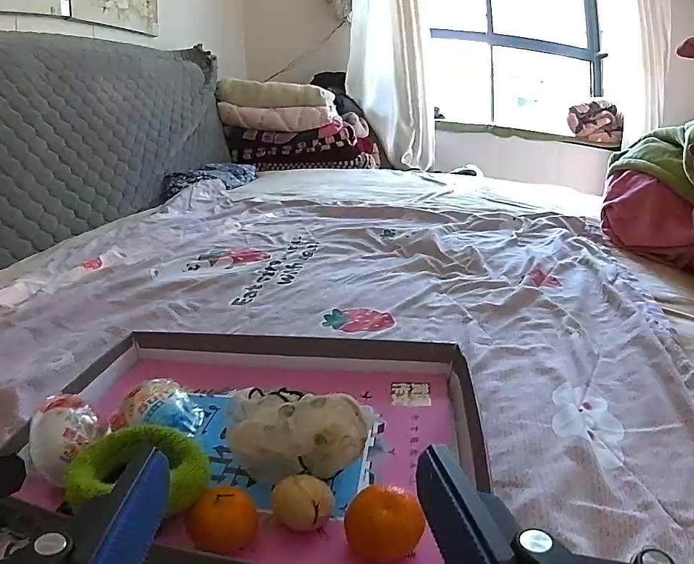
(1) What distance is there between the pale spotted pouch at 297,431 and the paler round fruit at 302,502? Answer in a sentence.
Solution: The distance is about 39 mm.
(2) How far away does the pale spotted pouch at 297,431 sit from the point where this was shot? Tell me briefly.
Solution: Roughly 227 mm from the viewpoint.
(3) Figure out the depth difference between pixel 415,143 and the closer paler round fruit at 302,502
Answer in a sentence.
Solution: Pixel 415,143 sits 2343 mm further back.
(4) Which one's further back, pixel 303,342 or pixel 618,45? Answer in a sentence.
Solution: Pixel 618,45 sits farther back.
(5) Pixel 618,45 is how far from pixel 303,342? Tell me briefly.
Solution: roughly 3431 mm
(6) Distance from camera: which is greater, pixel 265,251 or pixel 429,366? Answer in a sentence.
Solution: Pixel 265,251 is more distant.
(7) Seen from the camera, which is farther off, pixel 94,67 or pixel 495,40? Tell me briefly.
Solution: pixel 495,40
